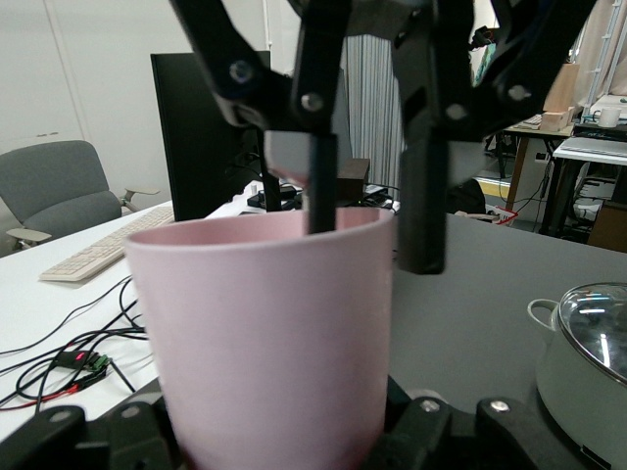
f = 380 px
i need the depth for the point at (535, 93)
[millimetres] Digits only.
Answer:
129
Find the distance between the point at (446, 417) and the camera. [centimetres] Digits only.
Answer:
11.6
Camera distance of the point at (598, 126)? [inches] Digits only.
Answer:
79.2
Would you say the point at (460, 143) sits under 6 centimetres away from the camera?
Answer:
No
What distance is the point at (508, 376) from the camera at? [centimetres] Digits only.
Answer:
57.8
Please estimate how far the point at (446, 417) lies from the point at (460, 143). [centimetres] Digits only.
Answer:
9.1
